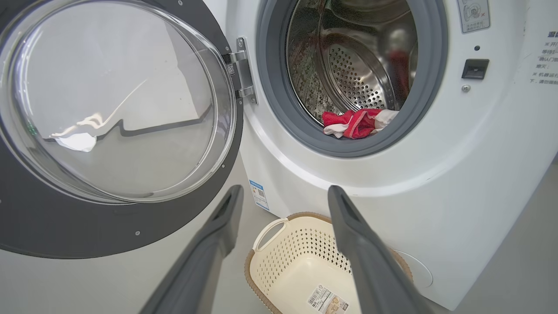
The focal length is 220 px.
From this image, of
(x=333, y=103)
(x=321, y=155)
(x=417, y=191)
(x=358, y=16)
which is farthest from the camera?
(x=333, y=103)

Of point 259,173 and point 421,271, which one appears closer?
point 421,271

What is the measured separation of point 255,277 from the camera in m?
0.44

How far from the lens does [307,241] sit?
55.0 centimetres

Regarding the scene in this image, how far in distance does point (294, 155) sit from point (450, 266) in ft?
1.16

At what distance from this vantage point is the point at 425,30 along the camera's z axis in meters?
0.24

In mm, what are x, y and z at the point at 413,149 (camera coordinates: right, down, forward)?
(212, -9, 319)

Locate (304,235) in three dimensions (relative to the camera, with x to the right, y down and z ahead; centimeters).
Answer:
(7.3, 20.5, 54.3)

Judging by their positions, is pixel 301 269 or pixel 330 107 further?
pixel 330 107

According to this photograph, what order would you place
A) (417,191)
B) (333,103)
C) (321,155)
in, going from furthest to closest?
(333,103)
(321,155)
(417,191)

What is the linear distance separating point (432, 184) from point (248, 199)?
605mm

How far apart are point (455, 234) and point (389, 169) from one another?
0.442 feet

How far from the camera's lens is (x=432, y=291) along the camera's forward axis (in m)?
0.39

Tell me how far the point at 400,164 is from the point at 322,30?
1.592 feet

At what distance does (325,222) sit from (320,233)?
0.145ft

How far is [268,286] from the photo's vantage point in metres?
0.49

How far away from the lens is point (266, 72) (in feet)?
1.49

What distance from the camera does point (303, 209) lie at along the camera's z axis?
0.57 m

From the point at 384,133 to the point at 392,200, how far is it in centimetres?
12.1

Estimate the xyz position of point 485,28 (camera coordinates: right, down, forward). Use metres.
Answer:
(0.220, -0.133, 0.207)

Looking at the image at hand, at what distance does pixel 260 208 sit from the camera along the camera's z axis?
2.489 ft

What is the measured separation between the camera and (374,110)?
429 millimetres
